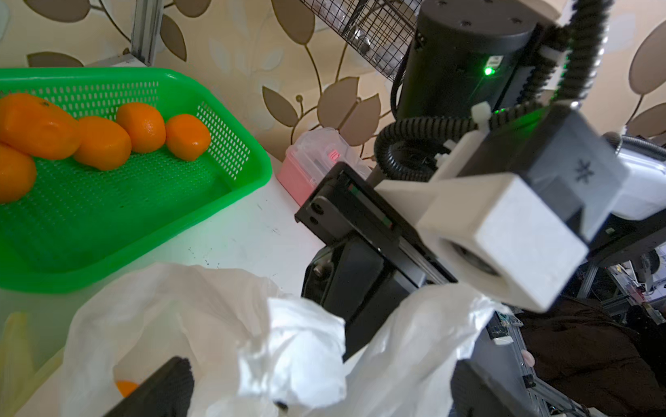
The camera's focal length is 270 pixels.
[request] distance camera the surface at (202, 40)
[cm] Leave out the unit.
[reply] 62.0
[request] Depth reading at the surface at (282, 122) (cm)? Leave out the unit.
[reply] 69.5
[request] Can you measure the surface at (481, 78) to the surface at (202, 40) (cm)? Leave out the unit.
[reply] 67.1
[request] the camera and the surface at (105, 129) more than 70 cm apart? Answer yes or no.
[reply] no
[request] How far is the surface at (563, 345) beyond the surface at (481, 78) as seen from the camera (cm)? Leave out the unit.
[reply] 93.5
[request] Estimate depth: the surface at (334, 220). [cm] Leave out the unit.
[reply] 14.4
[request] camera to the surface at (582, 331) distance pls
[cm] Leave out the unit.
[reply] 108.8
